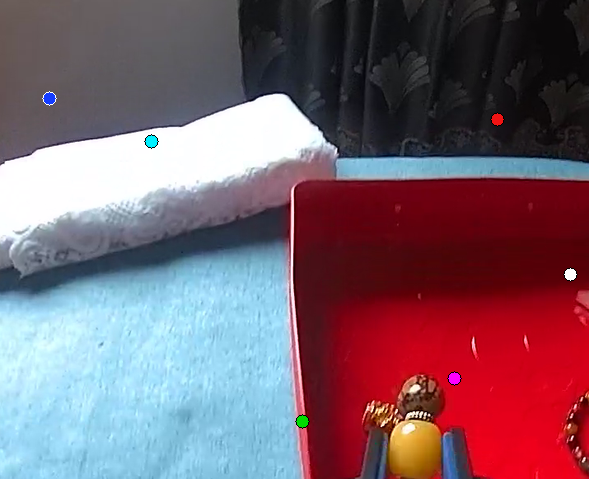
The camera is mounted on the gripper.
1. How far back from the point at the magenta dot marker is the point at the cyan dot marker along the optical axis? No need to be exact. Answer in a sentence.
The range offset of the point at the cyan dot marker beyond the point at the magenta dot marker is 6 inches.
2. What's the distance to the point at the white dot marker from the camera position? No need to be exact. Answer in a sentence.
The camera is separated from the point at the white dot marker by 14 inches.
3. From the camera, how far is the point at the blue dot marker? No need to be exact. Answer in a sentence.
The camera is separated from the point at the blue dot marker by 38 inches.
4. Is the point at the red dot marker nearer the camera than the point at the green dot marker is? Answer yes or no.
no
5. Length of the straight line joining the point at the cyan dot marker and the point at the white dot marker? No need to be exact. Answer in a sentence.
The distance separating the point at the cyan dot marker and the point at the white dot marker is roughly 15 inches.
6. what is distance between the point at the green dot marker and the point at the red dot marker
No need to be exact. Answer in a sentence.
A straight line from the point at the green dot marker to the point at the red dot marker would be 36 inches long.
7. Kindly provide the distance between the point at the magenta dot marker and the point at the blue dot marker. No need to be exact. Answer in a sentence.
The point at the magenta dot marker and the point at the blue dot marker sit about 40 inches from each other.
